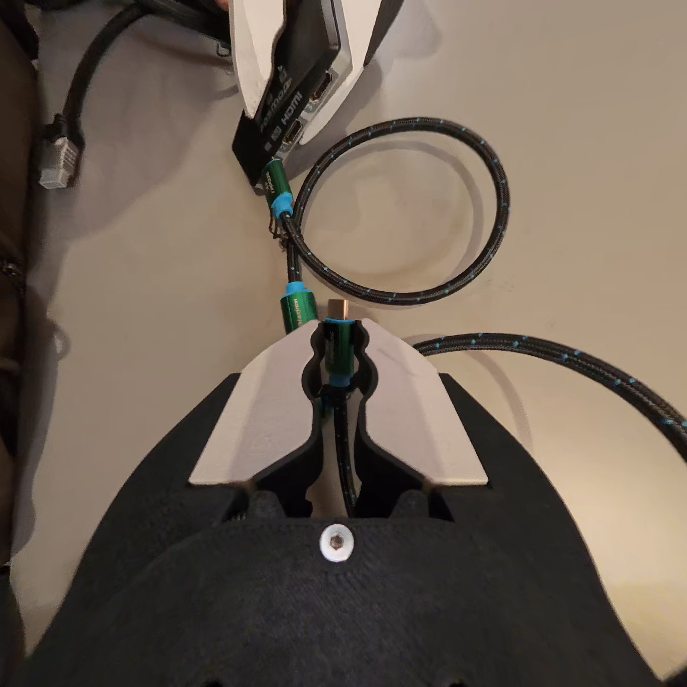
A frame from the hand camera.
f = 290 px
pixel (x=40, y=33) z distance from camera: 24.3 centimetres
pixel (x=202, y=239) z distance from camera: 20.1 centimetres
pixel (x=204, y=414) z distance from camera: 8.0 centimetres
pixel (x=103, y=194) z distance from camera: 21.4 centimetres
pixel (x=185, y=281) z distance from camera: 19.8 centimetres
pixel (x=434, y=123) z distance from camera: 17.5 centimetres
